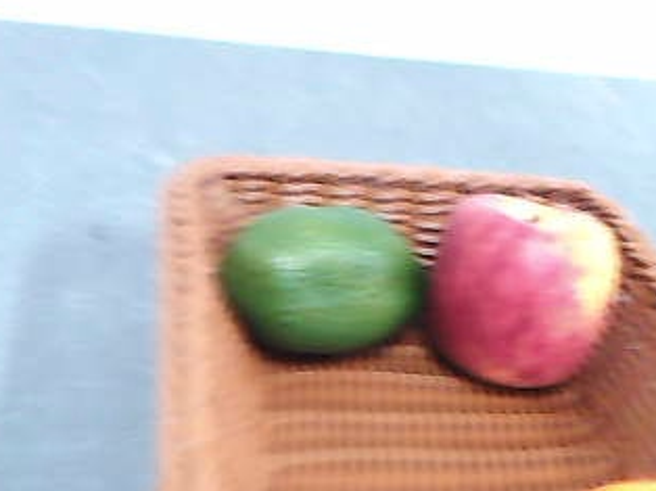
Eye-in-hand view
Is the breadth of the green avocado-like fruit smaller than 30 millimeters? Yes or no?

no

